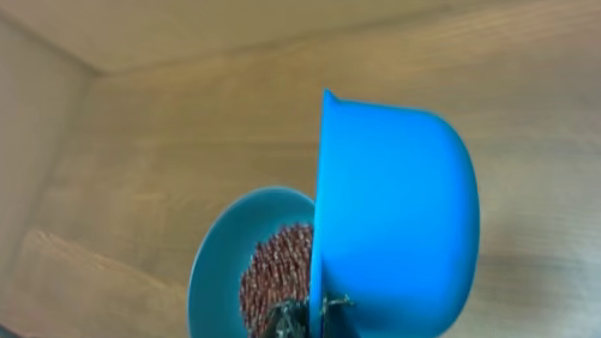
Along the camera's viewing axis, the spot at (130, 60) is 32.7in out.
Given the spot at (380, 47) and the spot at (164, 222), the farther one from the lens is the spot at (164, 222).
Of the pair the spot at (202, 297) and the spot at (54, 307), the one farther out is the spot at (54, 307).
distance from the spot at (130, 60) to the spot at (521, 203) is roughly 31.0in
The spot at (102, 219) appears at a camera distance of 27.9in.
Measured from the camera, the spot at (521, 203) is 12.4in away.
